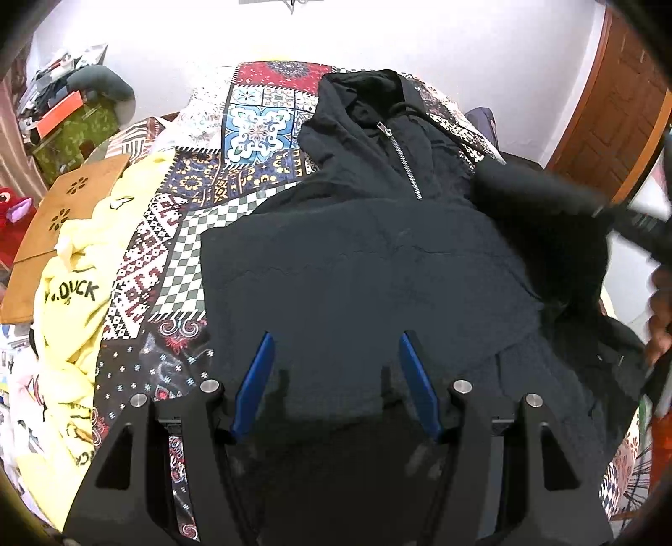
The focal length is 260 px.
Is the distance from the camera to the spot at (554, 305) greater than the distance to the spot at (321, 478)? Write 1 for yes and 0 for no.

1

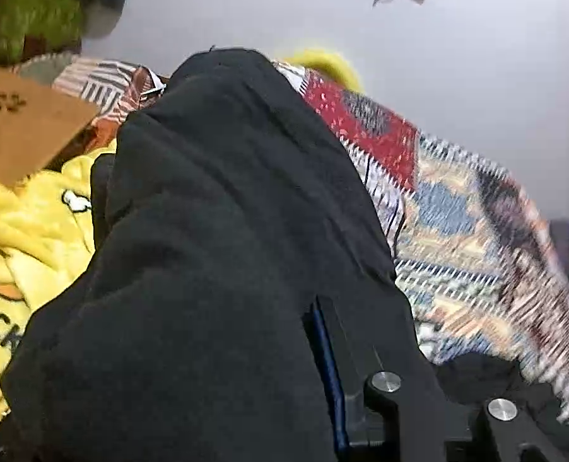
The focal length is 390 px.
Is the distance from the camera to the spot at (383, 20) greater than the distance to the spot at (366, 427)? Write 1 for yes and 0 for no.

1

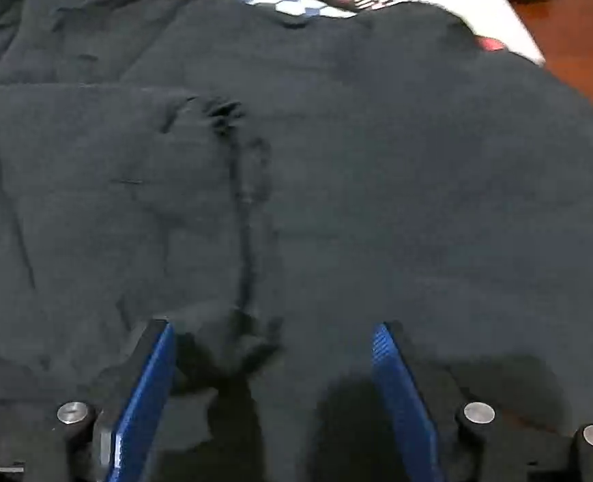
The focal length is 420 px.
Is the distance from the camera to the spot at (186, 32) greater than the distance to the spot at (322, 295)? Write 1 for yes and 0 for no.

1

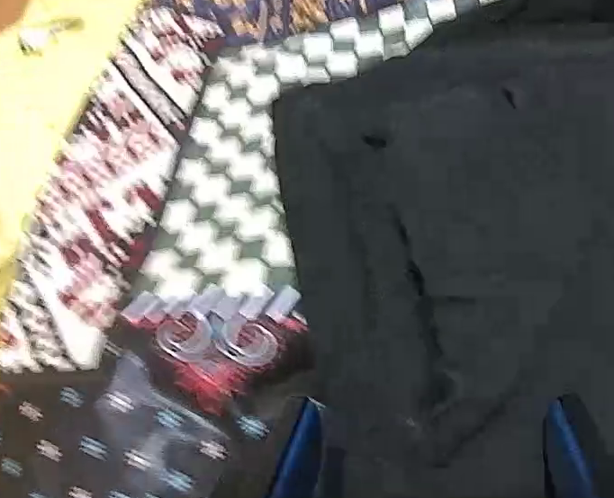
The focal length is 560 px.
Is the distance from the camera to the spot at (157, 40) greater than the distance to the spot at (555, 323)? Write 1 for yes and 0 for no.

1

